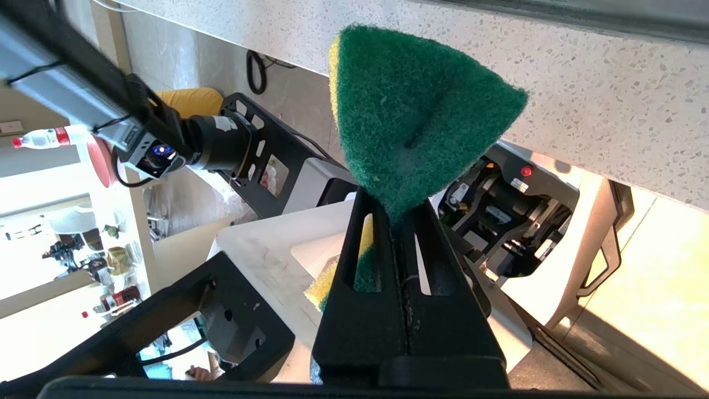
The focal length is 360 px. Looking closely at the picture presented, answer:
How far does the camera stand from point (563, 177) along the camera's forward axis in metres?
0.871

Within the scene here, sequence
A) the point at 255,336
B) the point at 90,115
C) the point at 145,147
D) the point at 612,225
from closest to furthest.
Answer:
1. the point at 255,336
2. the point at 90,115
3. the point at 145,147
4. the point at 612,225

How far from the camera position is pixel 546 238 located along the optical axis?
1.034 meters

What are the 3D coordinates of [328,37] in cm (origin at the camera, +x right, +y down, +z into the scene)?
(-3.2, -19.6, 42.7)

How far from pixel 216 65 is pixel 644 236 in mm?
2330

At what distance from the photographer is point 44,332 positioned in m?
3.202

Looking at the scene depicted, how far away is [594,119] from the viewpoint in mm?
276

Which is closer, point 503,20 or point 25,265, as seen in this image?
point 503,20

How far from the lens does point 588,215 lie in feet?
2.765

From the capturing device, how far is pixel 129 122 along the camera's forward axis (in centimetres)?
41.2

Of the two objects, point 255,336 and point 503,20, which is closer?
point 255,336

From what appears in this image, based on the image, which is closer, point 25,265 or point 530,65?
point 530,65

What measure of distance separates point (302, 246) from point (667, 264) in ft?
3.758

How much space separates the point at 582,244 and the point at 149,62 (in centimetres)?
333.0

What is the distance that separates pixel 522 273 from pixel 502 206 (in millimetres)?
203

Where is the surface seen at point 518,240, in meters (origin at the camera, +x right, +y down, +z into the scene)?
(0.495, 0.120, 1.075)

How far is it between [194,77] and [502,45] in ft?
8.668

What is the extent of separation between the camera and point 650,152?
0.260 meters

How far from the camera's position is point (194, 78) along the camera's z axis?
249.7 centimetres

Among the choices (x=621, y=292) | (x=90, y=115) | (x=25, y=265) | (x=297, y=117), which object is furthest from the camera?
(x=25, y=265)

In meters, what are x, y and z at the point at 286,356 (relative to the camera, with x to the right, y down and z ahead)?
(-0.046, 0.105, 0.240)

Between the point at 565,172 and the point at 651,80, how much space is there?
2.256ft

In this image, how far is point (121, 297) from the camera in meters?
1.594
